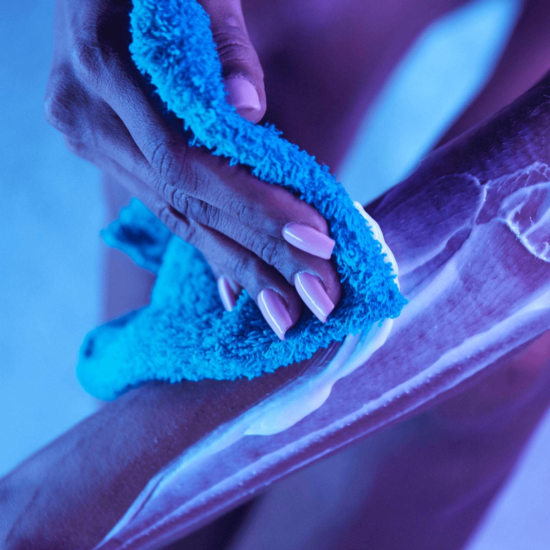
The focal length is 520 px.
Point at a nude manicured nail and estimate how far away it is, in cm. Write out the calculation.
Location: (274, 311)
Endpoints: (263, 289), (285, 339)
Size in pixels = √((285 - 263)² + (339 - 289)²) = 55 px
True size ≈ 1.6 cm
Depth = focal length × true size / size in pixels = 520 × 1.6 / 55 = 15.1 cm
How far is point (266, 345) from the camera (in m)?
0.164
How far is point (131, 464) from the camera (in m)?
0.187
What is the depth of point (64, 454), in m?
0.196
